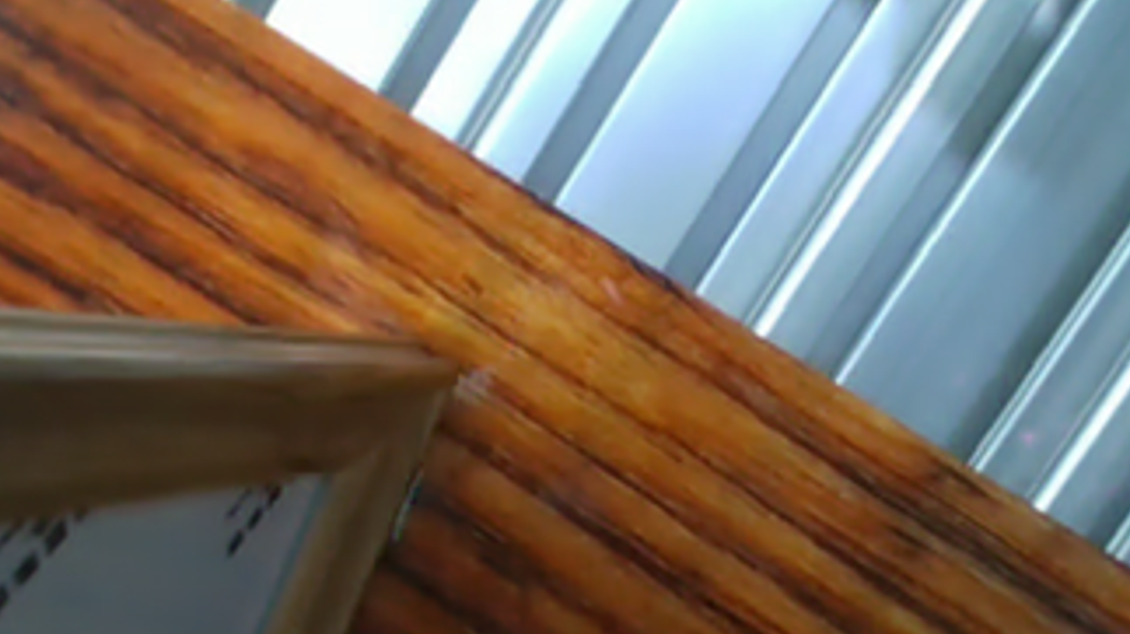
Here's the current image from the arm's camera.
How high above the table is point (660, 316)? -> Its height is 0.0 centimetres.
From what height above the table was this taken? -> The camera is at 38.1 centimetres.
